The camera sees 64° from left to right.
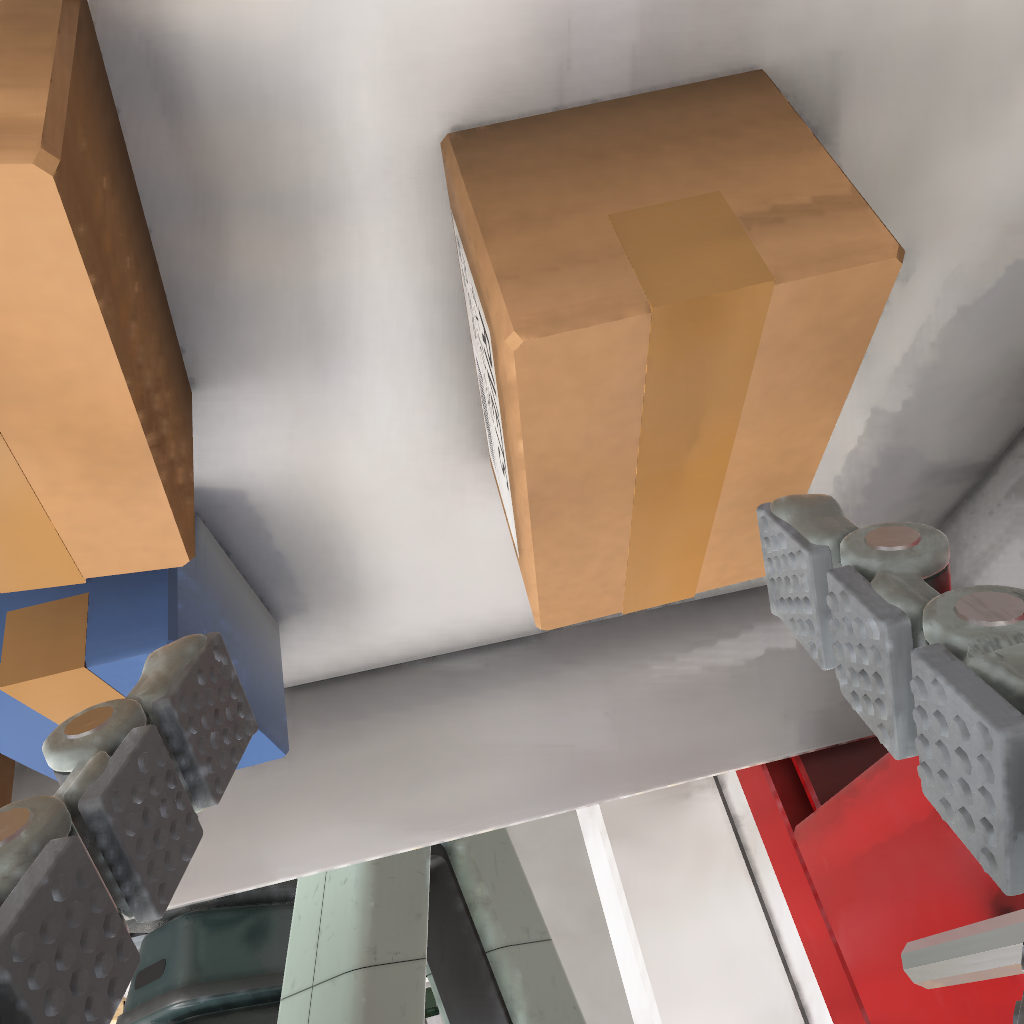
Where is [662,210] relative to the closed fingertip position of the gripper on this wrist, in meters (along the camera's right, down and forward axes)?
(0.033, -0.084, 0.017)

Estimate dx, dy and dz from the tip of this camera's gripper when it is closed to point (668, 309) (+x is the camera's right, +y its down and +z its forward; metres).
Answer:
(0.032, -0.061, 0.004)

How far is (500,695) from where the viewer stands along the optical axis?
1.333ft

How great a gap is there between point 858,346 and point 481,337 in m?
0.09

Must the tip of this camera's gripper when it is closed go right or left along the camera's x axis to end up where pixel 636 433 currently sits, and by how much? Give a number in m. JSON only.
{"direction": "right", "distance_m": 0.031}

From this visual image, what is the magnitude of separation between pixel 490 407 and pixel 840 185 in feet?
0.33

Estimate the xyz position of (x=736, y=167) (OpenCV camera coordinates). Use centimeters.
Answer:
(4.8, -7.3, 17.2)

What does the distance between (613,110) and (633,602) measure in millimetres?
139

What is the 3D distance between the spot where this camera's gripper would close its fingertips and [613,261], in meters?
0.08

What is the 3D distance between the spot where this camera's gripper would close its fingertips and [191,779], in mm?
57

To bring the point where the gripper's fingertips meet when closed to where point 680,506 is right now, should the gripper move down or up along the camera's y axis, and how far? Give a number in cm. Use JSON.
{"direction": "up", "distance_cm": 2.4}

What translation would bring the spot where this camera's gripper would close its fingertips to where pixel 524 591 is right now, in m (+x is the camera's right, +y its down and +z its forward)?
(0.008, 0.015, 0.236)

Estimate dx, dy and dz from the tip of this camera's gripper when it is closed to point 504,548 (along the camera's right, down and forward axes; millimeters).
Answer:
(-1, -7, 199)

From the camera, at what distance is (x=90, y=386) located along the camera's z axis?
0.485 feet

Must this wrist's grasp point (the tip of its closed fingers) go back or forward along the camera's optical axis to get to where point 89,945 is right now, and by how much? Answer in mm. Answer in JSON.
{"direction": "back", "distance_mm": 49}

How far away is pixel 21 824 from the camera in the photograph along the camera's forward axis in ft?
0.34

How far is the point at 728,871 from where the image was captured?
262.0cm

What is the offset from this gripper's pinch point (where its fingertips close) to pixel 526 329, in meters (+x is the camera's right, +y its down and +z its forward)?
(0.005, -0.057, 0.002)

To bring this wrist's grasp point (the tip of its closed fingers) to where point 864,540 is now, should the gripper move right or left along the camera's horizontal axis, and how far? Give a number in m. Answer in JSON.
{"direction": "right", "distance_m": 0.056}

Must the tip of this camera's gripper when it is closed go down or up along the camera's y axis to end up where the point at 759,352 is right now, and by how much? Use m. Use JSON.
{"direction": "up", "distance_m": 0.056}
